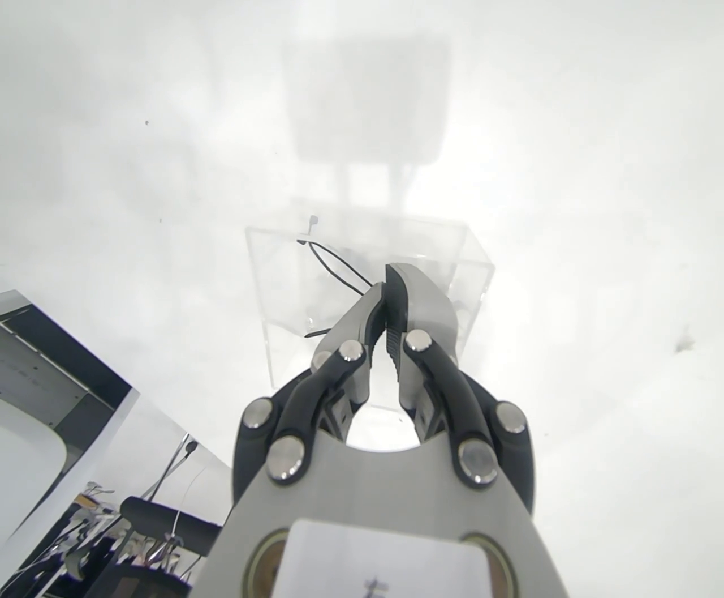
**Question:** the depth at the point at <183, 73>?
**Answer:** Approximately 10.8 cm

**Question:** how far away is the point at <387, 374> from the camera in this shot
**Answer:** Approximately 18.3 cm

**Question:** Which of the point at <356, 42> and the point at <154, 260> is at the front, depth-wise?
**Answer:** The point at <356, 42>

